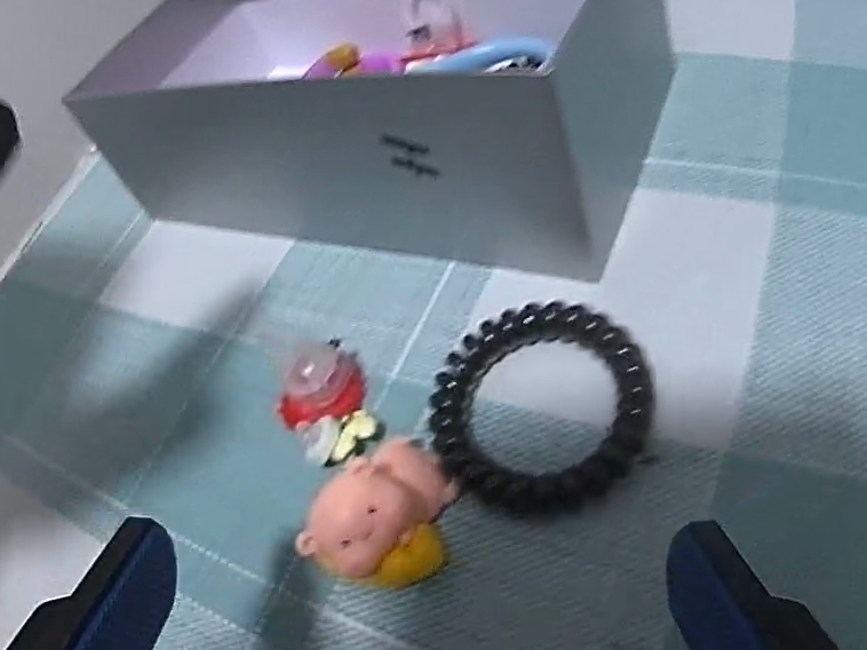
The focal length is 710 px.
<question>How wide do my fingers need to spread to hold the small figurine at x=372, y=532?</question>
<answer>2.6 centimetres</answer>
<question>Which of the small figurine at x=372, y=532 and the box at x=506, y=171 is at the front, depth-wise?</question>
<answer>the small figurine</answer>
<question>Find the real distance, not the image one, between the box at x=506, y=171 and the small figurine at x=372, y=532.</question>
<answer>8.3 centimetres</answer>
